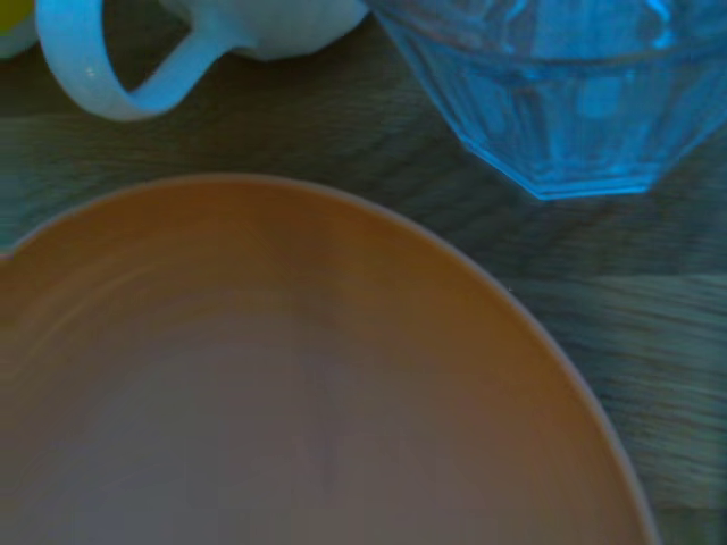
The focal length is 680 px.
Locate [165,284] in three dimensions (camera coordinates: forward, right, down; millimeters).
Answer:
(187, -57, 2)

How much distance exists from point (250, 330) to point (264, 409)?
21mm

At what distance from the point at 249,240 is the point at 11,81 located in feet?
0.332

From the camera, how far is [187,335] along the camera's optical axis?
0.608 feet

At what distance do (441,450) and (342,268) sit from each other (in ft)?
0.167

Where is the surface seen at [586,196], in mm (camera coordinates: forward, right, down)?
(164, 51, -19)

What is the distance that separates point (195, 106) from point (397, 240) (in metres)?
0.075

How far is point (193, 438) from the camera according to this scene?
181 mm

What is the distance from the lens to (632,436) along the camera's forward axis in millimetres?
155

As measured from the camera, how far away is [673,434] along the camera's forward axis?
0.153m

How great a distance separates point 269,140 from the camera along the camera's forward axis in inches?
7.43

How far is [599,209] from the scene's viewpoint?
6.41 inches

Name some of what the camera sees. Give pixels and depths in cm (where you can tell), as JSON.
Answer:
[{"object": "white mug", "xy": [170, 58]}, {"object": "clear glass", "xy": [568, 91]}, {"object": "terracotta-orange plate", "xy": [297, 386], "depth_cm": 17.5}]

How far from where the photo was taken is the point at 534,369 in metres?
0.153

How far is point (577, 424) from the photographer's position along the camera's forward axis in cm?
14.8
